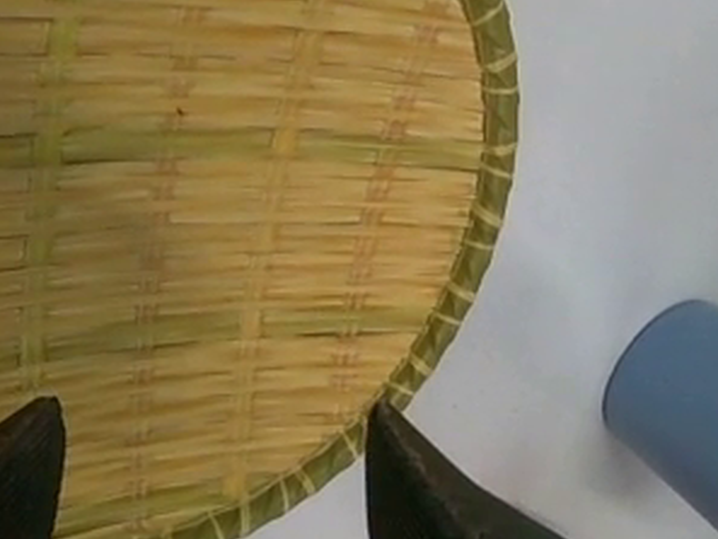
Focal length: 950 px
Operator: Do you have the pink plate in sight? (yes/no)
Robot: no
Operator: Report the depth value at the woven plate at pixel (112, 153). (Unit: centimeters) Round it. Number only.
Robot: 19
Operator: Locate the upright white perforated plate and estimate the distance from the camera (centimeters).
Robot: not visible
